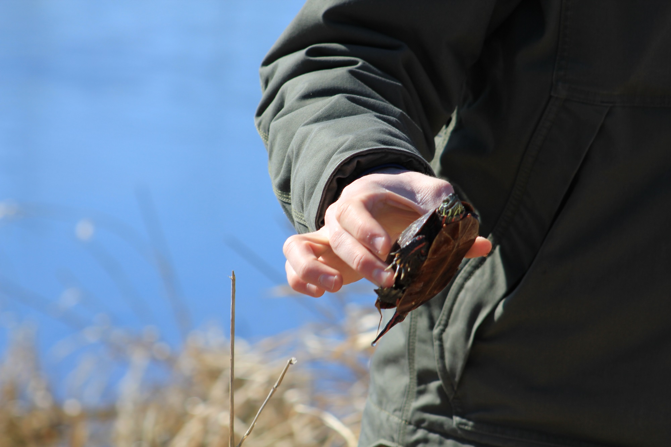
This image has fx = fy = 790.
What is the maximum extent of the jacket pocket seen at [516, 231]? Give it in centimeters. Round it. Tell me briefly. The physical length of the jacket pocket seen at [516, 231] comes to roughly 20 cm.
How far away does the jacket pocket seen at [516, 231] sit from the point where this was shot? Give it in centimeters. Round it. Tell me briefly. The jacket pocket seen at [516, 231] is at a depth of 52 cm.
